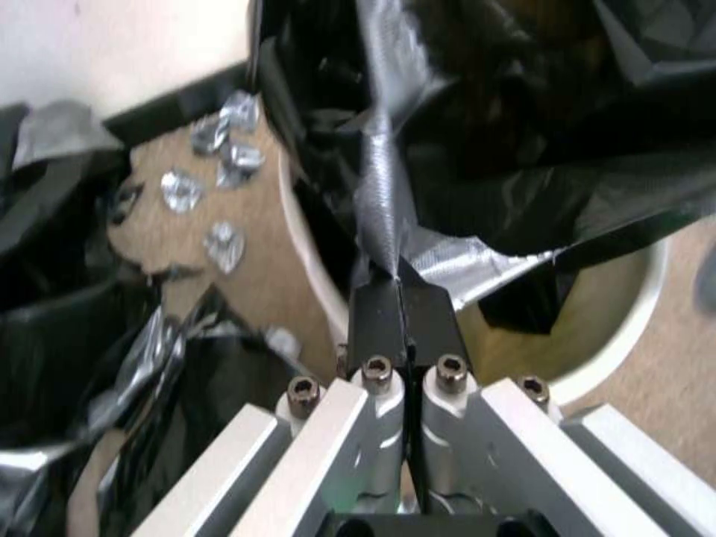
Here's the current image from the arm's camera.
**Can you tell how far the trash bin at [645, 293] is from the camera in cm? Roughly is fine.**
Its depth is about 23 centimeters.

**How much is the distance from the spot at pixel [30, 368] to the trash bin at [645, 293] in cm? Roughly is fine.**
Just about 46 centimeters.

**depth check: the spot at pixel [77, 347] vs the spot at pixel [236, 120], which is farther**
The spot at pixel [236, 120] sits farther back.

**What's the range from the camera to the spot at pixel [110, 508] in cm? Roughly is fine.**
Roughly 34 centimeters from the viewpoint.

